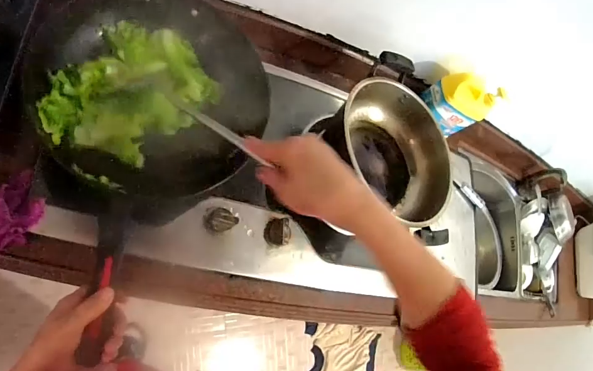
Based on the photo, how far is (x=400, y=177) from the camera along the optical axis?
77.5cm

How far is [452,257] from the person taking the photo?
904mm

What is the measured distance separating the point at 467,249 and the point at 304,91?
561 mm

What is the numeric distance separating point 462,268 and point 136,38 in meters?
0.876

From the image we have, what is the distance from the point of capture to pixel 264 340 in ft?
4.608

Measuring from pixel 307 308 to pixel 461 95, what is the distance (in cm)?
54.7

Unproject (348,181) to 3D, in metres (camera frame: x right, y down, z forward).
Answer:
(0.046, -0.003, 0.338)

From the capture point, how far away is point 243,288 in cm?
64.5

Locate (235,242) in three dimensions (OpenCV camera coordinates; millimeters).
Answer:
(-98, 93, 622)

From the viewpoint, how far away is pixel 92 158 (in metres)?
0.476

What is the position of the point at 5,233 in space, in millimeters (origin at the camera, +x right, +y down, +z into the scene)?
(-403, 69, 429)

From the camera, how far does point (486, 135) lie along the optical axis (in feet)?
3.863

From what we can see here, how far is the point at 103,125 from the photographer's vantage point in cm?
48.2

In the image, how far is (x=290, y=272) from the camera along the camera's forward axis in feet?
2.183

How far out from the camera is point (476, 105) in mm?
812

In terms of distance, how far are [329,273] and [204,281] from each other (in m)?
0.231
